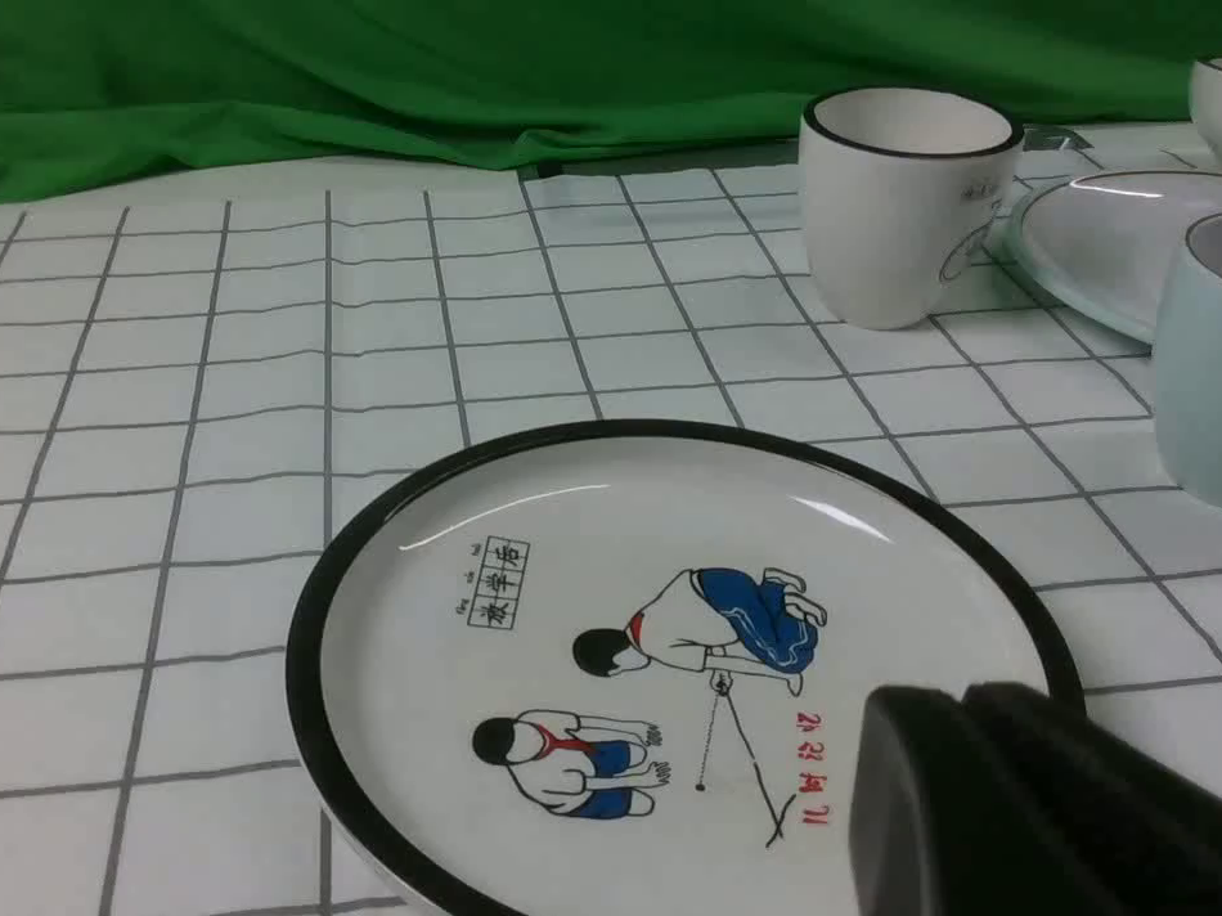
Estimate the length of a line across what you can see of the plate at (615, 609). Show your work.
Real span ≈ 18.6 cm
Edge pixels: (287, 673), (1074, 673)
Span in pixels = 1074 − 287 = 787 px
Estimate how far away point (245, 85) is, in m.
0.59
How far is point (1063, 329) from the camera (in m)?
0.45
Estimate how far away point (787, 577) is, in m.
0.33
